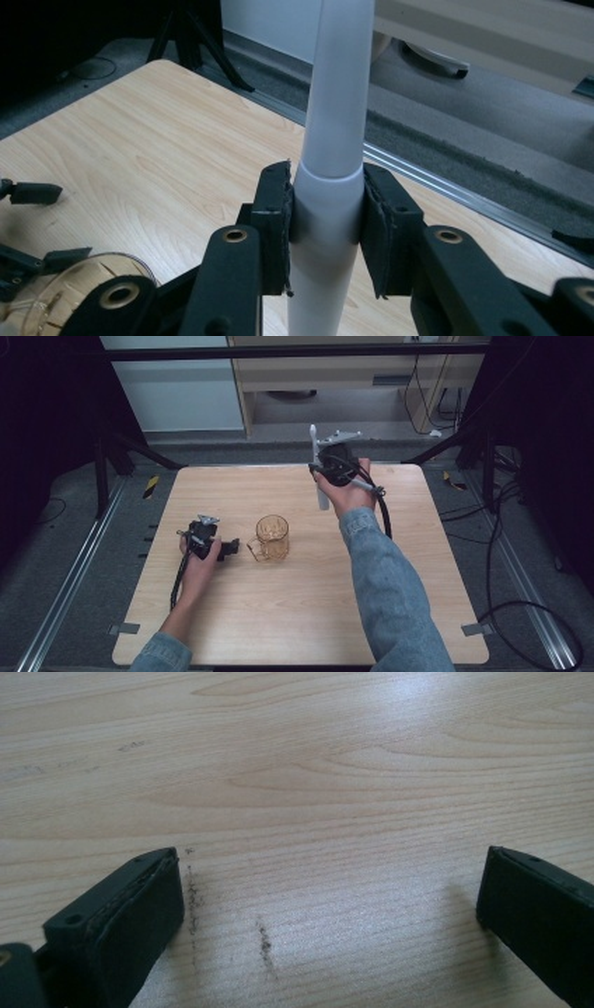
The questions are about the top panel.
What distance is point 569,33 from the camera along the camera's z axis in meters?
0.941

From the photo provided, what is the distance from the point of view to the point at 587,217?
3.671 feet

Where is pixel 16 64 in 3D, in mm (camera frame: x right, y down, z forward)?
(-1167, -428, 1261)

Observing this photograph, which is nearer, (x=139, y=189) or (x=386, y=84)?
(x=139, y=189)

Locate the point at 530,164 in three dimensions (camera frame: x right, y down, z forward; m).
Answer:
(0.979, -0.013, 1.265)

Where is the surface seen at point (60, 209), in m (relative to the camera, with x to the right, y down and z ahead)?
(-0.270, 0.048, 0.347)

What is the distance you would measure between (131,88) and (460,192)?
112.0cm

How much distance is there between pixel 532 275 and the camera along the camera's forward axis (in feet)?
1.092

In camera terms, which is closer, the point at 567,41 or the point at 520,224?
the point at 567,41

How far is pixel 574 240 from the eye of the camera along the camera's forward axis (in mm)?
1050

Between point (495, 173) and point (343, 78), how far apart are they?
1394mm

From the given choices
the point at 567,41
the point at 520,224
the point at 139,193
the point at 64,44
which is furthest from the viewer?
the point at 64,44

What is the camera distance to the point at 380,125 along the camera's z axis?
1.361 meters

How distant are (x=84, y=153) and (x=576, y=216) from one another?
151.3cm

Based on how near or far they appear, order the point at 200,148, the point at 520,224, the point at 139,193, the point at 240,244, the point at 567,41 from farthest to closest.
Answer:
1. the point at 520,224
2. the point at 567,41
3. the point at 200,148
4. the point at 139,193
5. the point at 240,244

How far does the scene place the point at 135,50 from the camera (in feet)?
5.464

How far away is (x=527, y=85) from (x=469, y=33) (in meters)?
0.853

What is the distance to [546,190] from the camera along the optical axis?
1.183 meters

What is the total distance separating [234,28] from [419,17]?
3.100 ft

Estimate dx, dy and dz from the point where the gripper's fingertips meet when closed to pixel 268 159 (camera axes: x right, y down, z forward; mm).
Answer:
(-47, -18, 302)

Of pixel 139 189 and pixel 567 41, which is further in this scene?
pixel 567 41

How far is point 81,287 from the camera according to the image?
0.230 metres

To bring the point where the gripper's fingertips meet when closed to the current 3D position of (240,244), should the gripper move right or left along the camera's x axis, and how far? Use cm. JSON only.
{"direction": "left", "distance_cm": 2.1}

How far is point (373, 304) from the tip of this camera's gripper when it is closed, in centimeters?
23.9

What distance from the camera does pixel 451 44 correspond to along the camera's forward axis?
1131 mm

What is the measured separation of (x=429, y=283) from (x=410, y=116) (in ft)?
4.768

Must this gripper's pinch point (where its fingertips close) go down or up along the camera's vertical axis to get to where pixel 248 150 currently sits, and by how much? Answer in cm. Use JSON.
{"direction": "up", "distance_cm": 3.0}
